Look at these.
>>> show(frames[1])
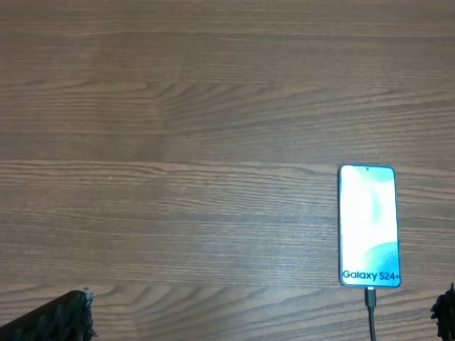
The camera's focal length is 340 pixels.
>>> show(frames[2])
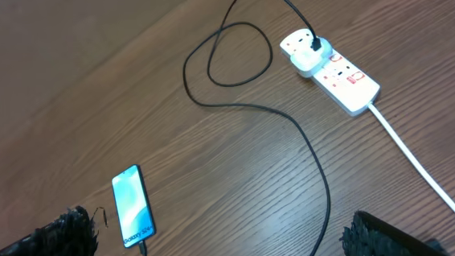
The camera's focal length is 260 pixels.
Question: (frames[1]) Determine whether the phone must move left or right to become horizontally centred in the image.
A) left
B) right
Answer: A

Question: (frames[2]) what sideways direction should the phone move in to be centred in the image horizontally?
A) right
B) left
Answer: A

